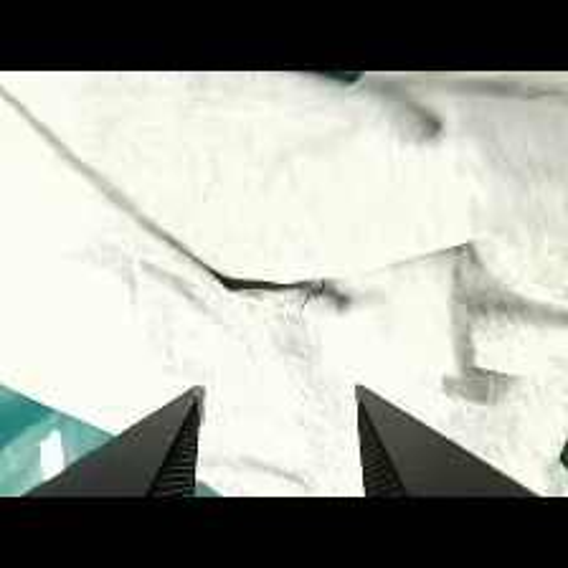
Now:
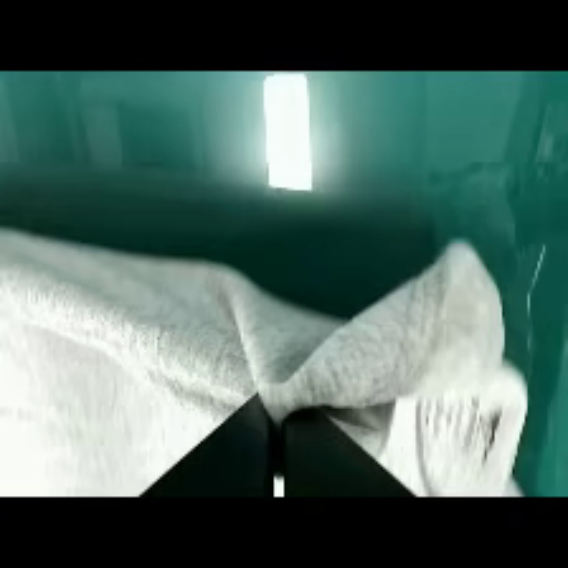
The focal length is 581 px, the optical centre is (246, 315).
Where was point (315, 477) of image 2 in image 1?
on the gripper
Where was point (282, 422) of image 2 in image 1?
on the gripper
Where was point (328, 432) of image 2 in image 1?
on the gripper
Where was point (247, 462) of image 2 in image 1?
on the gripper
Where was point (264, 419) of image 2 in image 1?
on the gripper
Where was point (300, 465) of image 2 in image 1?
on the gripper
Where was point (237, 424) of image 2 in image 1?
on the gripper
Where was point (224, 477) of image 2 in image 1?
on the gripper
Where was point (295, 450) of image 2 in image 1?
on the gripper
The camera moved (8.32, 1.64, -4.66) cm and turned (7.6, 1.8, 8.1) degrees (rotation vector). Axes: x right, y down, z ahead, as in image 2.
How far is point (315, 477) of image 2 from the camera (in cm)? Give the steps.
In image 1: it moves with the camera, so can't triangulate
Depth by eye ≈ 11.1 cm
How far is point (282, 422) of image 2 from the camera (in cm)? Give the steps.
In image 1: it moves with the camera, so can't triangulate
Depth by eye ≈ 14.4 cm
